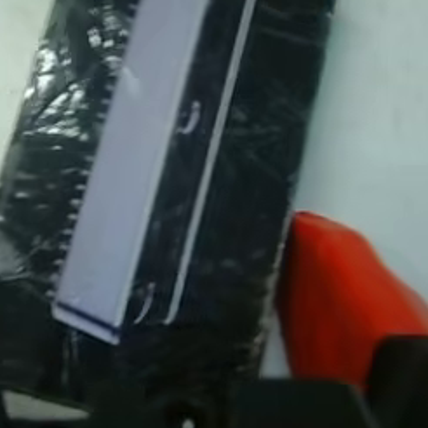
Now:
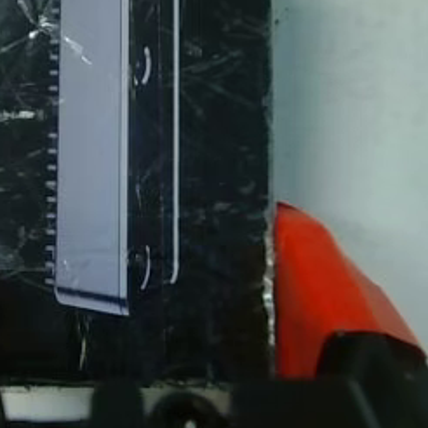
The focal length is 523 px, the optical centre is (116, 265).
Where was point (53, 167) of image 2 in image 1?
moved
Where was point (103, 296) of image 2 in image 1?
moved
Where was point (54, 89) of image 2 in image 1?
moved
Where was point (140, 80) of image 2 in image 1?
moved
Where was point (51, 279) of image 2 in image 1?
moved
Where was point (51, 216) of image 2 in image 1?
moved
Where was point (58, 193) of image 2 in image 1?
moved
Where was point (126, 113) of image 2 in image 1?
moved
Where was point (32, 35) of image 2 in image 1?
moved
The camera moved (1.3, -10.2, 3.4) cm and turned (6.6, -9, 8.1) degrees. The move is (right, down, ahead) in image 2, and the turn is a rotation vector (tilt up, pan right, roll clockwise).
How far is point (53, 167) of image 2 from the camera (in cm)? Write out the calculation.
Match in image 1: it moved, so can't triangulate
Depth by eye ≈ 10.5 cm
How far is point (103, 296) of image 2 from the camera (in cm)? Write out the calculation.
Match in image 1: it moved, so can't triangulate
Depth by eye ≈ 10.1 cm
